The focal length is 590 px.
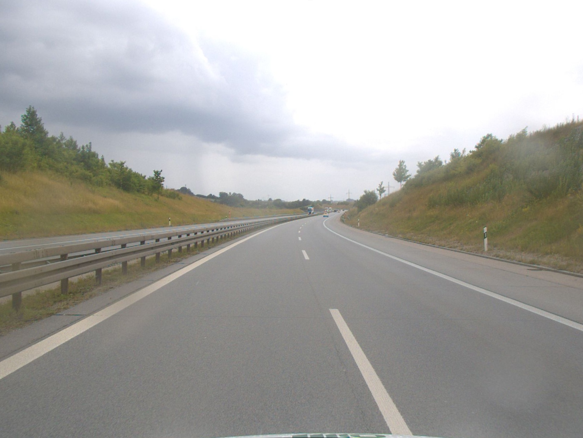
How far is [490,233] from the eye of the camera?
30.8 m

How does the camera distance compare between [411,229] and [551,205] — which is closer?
[551,205]

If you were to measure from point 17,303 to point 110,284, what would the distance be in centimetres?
345

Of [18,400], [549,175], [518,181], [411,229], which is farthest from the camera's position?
[411,229]

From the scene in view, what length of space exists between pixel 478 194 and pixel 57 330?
39390 millimetres

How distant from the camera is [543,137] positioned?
63811mm

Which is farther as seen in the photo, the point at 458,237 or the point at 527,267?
the point at 458,237

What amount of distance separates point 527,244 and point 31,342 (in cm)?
2182

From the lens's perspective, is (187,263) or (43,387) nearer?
(43,387)

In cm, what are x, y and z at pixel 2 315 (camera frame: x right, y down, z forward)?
(-438, 139, 906)

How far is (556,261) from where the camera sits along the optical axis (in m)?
18.7

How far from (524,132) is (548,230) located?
52778mm

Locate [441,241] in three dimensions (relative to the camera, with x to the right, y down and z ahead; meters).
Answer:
(8.97, 1.29, 34.90)

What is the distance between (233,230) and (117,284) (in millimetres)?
27314

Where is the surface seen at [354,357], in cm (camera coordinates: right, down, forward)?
(70, 145, 648)

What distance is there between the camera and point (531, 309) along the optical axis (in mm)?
10228

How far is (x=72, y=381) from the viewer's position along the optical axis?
541 centimetres

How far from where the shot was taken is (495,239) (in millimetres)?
28973

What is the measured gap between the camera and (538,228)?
83.7ft

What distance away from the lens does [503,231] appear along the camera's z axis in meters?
29.9

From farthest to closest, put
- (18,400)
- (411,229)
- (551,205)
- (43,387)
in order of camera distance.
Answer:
(411,229), (551,205), (43,387), (18,400)

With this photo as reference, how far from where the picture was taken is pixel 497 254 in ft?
79.1

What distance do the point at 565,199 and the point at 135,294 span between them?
79.4ft
